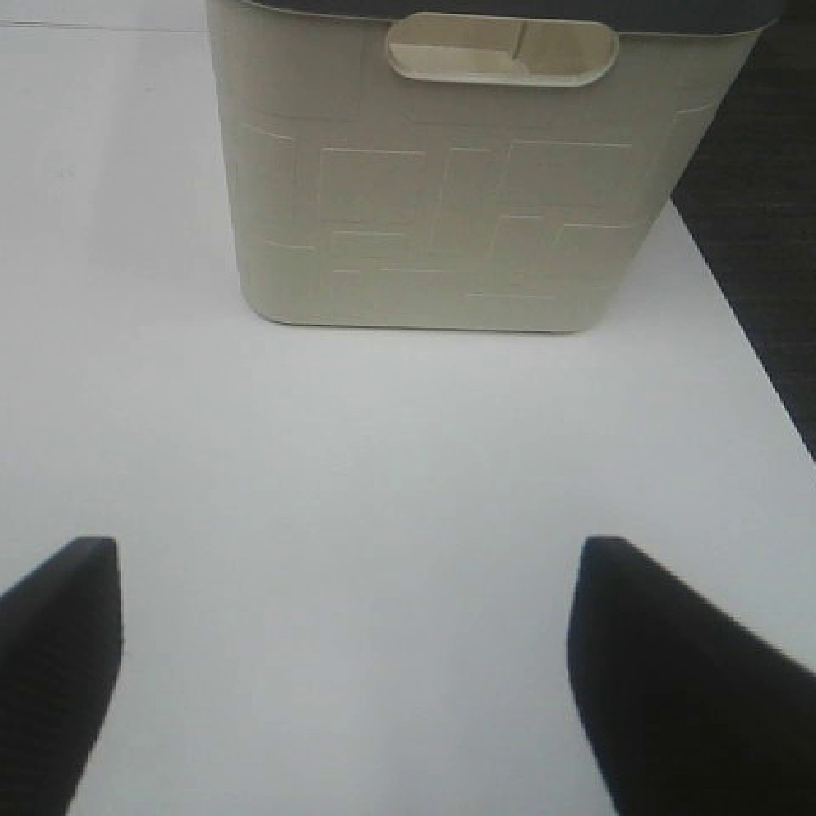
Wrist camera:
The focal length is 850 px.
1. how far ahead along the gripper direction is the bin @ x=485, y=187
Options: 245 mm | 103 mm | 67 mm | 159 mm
245 mm
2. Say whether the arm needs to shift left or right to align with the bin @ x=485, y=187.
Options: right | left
right
